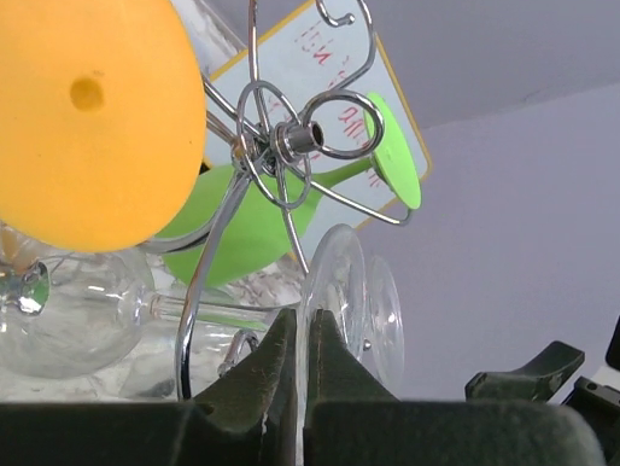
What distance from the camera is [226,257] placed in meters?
0.32

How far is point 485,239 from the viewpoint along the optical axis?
857 millimetres

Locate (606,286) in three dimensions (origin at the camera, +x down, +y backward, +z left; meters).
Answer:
(0.085, -0.725, -0.472)

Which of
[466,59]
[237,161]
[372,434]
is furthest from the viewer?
[466,59]

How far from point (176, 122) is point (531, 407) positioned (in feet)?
0.40

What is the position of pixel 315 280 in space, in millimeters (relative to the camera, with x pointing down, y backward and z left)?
(16, -154, -2)

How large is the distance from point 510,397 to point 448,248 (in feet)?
2.20

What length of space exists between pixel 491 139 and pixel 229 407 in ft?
3.10

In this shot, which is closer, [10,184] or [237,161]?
[10,184]

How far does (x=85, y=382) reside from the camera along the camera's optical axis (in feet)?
1.05

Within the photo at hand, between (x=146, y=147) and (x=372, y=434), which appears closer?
(x=372, y=434)

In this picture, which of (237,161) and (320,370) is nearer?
(320,370)

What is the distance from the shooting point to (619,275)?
0.72 metres

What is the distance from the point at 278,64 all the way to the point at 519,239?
1.705ft

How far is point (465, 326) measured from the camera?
82.2 cm

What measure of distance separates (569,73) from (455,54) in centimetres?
21.1

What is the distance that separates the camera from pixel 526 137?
881 mm

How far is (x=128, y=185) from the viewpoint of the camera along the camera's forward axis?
0.12 meters

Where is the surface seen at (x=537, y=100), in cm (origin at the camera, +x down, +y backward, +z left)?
(-25.1, -88.9, -43.2)

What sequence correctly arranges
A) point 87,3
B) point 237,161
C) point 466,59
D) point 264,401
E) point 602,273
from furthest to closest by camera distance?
point 466,59, point 602,273, point 237,161, point 87,3, point 264,401

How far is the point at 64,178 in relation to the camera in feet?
0.35

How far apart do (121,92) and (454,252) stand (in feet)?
2.72

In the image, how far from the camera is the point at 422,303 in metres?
0.88
